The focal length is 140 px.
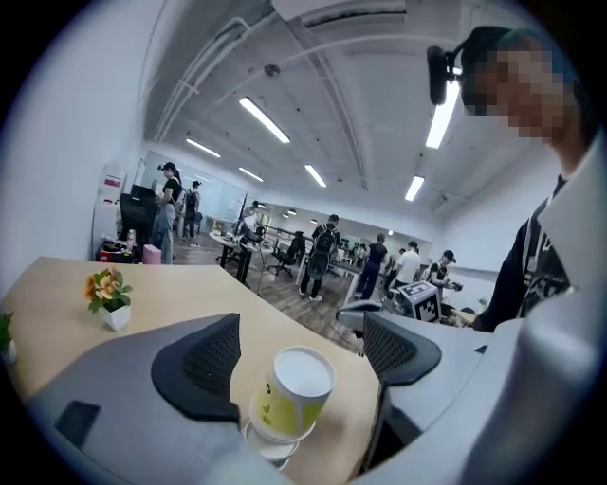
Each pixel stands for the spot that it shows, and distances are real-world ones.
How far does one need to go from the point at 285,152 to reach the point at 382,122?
3.385 meters

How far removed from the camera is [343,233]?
548.8cm

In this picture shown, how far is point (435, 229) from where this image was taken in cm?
388.3

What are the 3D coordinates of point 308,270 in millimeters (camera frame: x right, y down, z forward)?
(82, 515, 2617)

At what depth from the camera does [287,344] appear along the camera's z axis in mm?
415

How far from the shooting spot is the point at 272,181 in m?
5.916

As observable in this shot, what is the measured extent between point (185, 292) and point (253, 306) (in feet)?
0.969

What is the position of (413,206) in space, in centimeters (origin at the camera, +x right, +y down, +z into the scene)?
(381.3, -126.3, 423.0)

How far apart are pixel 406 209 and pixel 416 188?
1.645 m

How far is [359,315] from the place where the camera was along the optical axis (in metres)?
0.227

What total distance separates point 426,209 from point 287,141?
4896 millimetres

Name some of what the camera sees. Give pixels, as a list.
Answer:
- upside-down yellow cup (289, 393)

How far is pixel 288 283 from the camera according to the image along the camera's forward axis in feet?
10.444

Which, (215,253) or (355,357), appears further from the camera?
(215,253)

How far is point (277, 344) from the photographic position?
1.311 feet

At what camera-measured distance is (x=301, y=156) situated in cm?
450.0

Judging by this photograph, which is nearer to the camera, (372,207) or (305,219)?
(372,207)

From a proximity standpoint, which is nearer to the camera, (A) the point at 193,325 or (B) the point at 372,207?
(A) the point at 193,325
